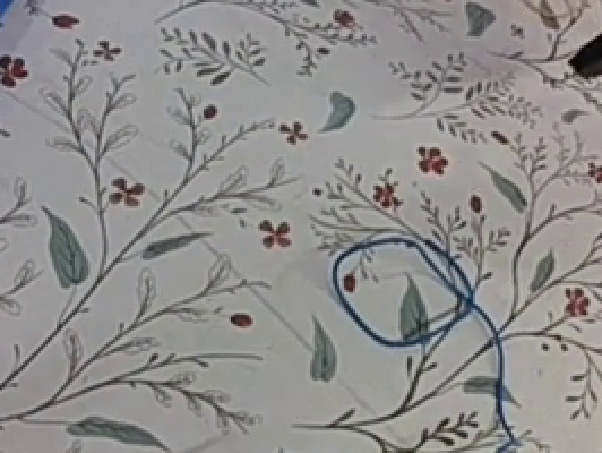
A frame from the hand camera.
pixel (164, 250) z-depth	0.29 m
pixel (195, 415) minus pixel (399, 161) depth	-0.09 m
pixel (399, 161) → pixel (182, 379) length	0.15 m
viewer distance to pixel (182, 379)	0.27 m
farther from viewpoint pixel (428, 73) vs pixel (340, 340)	Pixel (428, 73)
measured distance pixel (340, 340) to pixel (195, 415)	0.07 m
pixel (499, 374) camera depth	0.31 m
